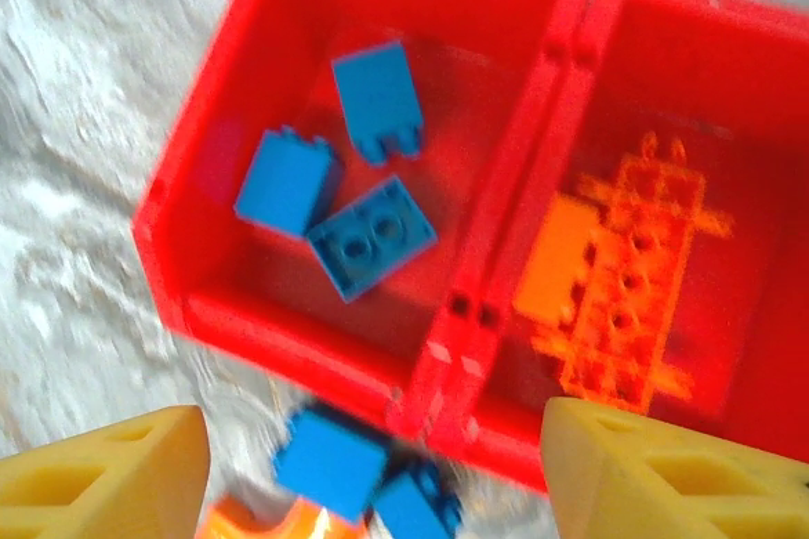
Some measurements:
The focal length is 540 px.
(1) As the image shows it, is the red tray @ <537, 86> left or right of the blue lego @ <374, 82>?
A: left B: right
Solution: B
(2) If the gripper's fingertips can go 5.7 cm, is the smaller blue brick @ <420, 514> too far away to reach in a straight line?
A: No B: Yes
Solution: B
(3) On screen, relative to the blue lego @ <374, 82>, is the smaller blue brick @ <420, 514> up or down?
A: up B: down
Solution: B
(4) Looking at the photo, should the gripper move up or down to increase its distance from the red tray @ <537, 86>?
A: down B: up
Solution: A
